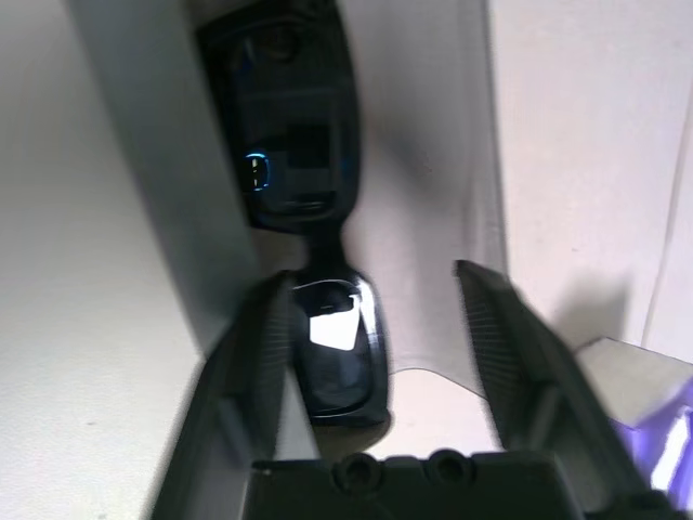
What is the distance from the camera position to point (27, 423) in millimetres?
120

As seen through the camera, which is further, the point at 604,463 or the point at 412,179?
the point at 412,179

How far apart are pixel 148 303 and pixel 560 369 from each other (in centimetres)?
11.3

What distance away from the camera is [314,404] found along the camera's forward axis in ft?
0.47

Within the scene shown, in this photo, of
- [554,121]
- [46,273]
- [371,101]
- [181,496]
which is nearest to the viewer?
[181,496]

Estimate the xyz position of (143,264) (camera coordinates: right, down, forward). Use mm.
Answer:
(-60, 2, 128)

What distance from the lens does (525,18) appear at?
0.18m

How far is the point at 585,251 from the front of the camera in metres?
0.25

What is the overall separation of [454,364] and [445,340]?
0.061ft

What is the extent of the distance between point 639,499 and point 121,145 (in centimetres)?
13.7

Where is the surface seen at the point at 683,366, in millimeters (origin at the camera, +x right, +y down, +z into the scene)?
(206, 65, 253)

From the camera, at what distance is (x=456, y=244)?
173 millimetres

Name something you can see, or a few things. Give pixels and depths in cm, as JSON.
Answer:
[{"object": "black sunglasses", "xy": [298, 164], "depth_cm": 12.5}]

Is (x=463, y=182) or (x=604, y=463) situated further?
(x=463, y=182)

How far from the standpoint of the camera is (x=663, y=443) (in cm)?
21.6

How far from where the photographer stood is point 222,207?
0.13 m

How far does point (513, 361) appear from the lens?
0.09 metres

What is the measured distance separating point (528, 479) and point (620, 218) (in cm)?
24.6
